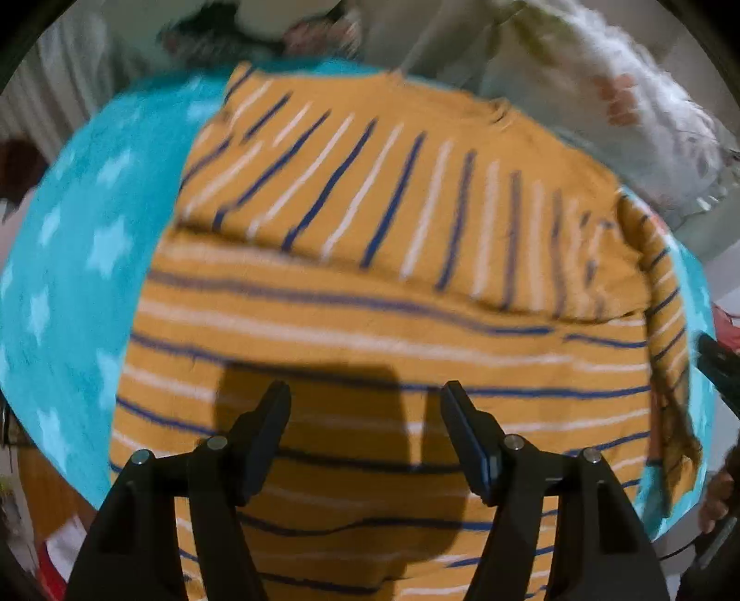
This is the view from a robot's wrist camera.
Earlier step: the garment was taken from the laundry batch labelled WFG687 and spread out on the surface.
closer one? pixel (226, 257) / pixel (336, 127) pixel (226, 257)
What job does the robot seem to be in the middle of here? It seems to be folding a garment that is laid out on a flat surface.
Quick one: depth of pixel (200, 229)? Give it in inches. 5.9
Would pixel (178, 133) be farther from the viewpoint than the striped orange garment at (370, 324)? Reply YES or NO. YES.
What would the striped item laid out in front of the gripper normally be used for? It is a piece of clothing, normally worn on the body.
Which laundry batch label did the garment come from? The garment came from the laundry batch labelled WFG687.
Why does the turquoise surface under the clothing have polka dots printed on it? The turquoise surface is actually printed with pale stars, not polka dots.
